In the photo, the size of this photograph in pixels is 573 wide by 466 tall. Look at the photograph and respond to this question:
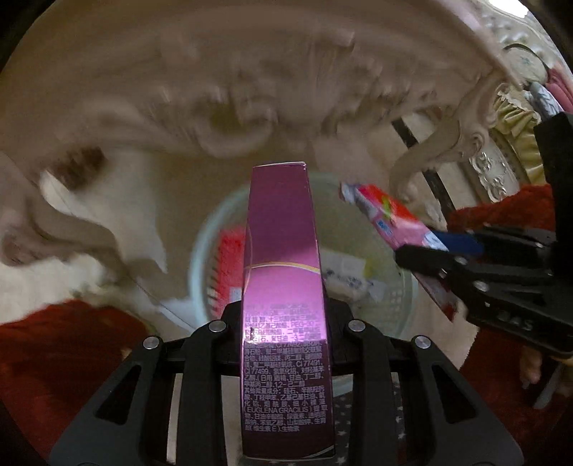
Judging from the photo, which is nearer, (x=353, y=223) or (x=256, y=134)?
(x=256, y=134)

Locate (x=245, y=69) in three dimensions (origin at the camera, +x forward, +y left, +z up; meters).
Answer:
(0.114, 0.027, 0.108)

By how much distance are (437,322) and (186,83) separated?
2.181ft

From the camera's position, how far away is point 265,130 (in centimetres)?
17.2

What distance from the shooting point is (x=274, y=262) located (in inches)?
3.15

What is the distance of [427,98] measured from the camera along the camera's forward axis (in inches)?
7.90

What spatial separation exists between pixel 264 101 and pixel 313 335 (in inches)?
6.15

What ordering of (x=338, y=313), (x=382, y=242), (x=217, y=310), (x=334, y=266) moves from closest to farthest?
1. (x=338, y=313)
2. (x=217, y=310)
3. (x=382, y=242)
4. (x=334, y=266)

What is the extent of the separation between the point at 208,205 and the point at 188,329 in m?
0.27

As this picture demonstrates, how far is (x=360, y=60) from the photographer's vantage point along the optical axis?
4.82 inches

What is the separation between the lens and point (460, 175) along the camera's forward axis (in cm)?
67.0

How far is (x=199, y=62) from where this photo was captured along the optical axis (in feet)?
0.32

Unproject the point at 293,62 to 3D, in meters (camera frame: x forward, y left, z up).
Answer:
(0.117, -0.005, 0.115)

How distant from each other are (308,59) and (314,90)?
0.03 meters

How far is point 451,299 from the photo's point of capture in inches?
4.07

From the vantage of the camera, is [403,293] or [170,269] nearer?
[403,293]

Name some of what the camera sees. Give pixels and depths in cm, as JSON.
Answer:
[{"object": "wrapper", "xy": [390, 214], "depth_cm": 13.2}, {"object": "tall purple carton", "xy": [282, 258], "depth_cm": 8.1}, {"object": "pale round trash basket", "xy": [404, 308], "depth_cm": 22.5}]

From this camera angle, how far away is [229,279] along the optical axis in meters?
0.20
